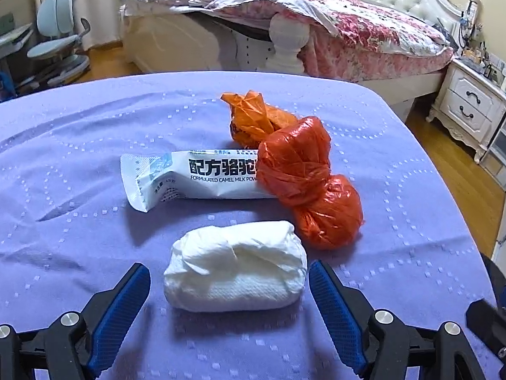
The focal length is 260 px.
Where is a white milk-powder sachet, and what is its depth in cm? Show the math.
Pixel: (191, 178)
Edges: (194, 150), (197, 199)
Size in the image = √((197 - 194)² + (199 - 150)²) = 49 px
True size ≈ 2.9 cm
Distance from the camera = focal length × true size / size in the image = 260 × 2.9 / 49 = 15.4 cm
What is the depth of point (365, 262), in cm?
13.6
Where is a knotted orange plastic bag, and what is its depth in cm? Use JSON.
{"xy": [302, 176], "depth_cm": 13.0}
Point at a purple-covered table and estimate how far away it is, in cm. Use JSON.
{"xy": [12, 210], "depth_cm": 15.5}
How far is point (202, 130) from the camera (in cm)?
21.8
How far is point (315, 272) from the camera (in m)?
0.107
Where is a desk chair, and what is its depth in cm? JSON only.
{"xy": [59, 35], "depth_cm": 156.4}
